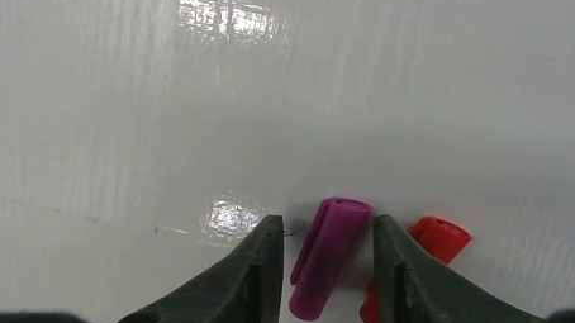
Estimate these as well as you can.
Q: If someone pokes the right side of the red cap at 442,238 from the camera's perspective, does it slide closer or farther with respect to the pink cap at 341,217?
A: closer
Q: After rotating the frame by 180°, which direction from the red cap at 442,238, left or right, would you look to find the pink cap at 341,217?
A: right
